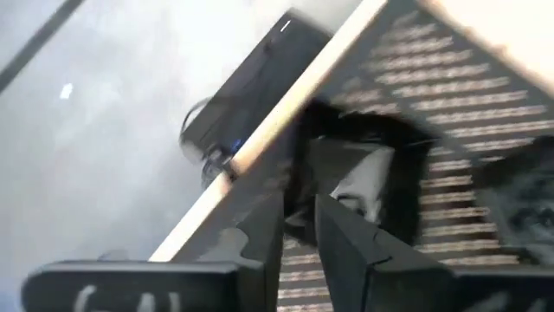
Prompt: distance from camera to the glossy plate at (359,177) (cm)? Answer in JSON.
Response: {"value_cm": 19}

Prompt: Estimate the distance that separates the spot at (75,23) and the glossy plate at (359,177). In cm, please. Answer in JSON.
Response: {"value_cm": 160}

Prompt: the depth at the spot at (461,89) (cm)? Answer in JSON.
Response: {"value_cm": 20}

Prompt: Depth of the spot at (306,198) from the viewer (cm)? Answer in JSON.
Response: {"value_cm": 20}

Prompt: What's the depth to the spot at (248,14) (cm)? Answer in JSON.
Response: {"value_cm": 119}

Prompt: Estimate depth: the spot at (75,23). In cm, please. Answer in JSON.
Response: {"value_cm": 128}

